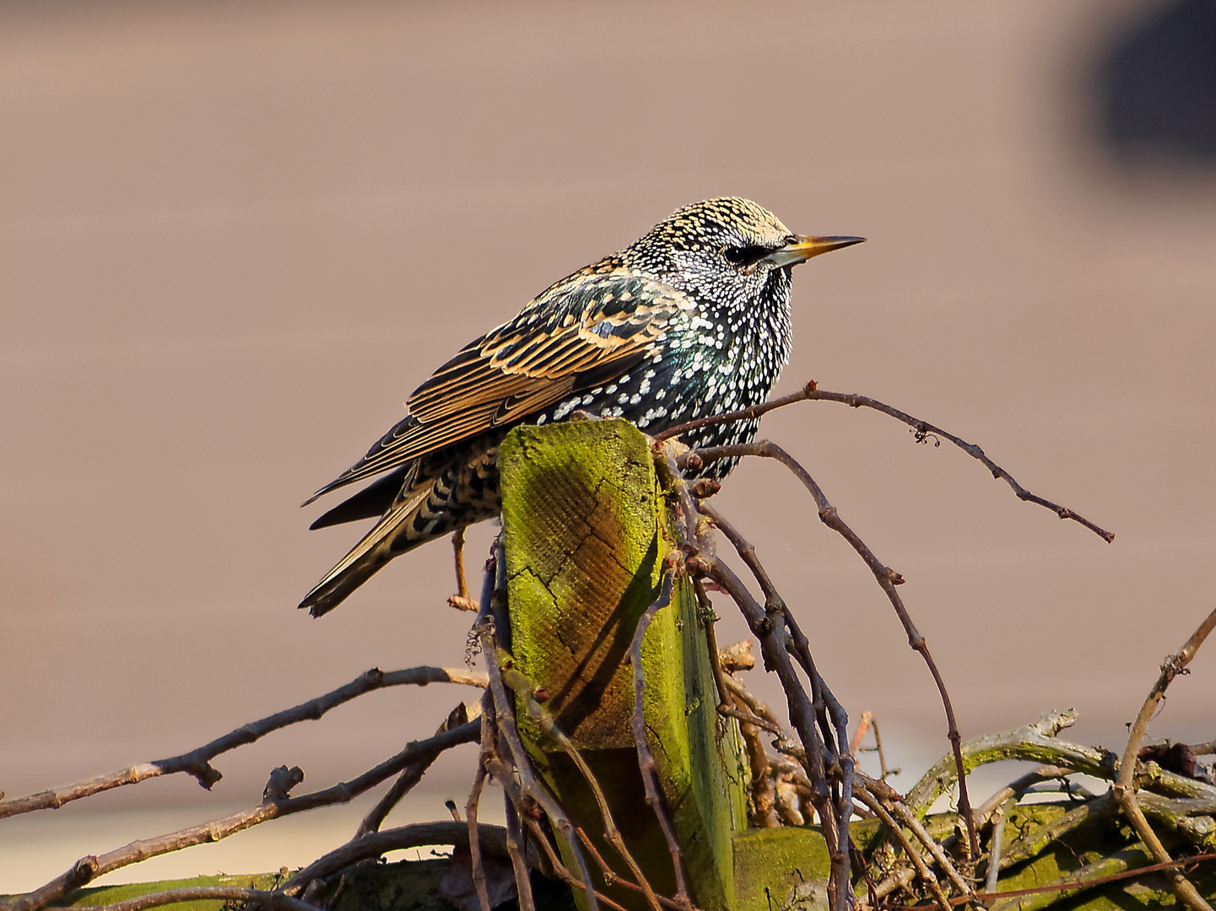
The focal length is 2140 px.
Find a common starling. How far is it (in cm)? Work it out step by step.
Position in the image: (592, 363)
Endpoints: (300, 606), (860, 241)
Size in the image = sqrt((860 - 300)^2 + (606 - 241)^2) = 668 px
Actual size ≈ 19.5 cm
Distance from the camera = focal length * actual size / size in the image = 2140 * 19.5 / 668 = 62.5 cm
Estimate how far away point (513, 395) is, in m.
0.617
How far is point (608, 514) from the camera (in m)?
0.397
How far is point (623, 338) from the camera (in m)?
0.615
